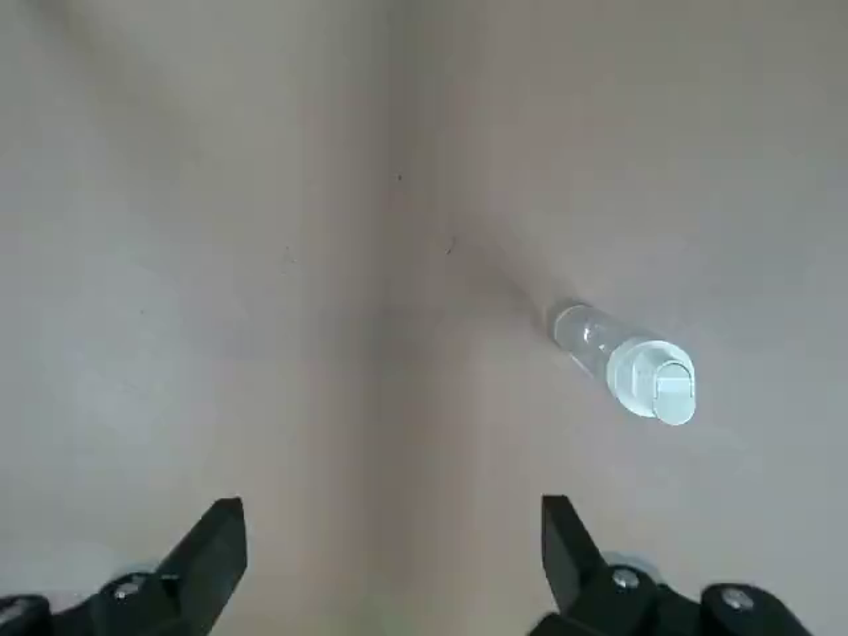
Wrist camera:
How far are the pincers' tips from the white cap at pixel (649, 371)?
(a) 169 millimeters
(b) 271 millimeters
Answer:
b
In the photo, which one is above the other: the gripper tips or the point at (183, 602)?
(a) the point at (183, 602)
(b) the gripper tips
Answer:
b
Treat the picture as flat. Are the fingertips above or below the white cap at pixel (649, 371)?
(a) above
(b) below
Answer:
b
